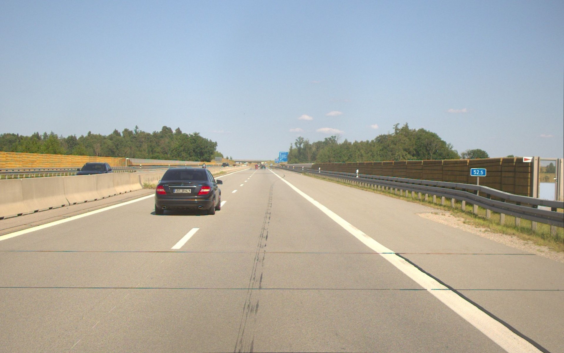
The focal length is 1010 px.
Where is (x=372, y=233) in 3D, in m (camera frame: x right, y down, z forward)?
(1.98, 1.29, 21.64)

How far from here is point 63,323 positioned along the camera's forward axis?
30.7 ft

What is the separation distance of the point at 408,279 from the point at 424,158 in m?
44.0

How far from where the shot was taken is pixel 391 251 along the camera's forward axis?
1720 cm

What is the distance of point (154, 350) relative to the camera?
8087mm

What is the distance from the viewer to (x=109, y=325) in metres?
9.37

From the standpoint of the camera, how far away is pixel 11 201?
2645 centimetres

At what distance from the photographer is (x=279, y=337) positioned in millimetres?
8718

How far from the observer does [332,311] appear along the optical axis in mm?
10361

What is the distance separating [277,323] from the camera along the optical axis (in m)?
9.51

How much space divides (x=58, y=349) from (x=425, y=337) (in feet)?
10.2

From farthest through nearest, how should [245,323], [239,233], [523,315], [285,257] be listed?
[239,233], [285,257], [523,315], [245,323]

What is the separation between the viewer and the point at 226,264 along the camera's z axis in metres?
14.9

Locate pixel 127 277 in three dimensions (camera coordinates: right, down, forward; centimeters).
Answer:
(-201, 136, 1329)

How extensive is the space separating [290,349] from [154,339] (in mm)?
1265

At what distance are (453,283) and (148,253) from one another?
576 cm

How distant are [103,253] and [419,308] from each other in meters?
7.28

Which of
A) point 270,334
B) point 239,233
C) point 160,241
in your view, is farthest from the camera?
point 239,233

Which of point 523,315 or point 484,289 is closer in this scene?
point 523,315

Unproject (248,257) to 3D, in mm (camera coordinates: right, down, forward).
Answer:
(-508, 1335, 16066)

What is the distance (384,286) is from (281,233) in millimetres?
9035

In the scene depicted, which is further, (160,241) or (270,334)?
(160,241)

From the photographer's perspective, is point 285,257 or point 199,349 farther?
point 285,257
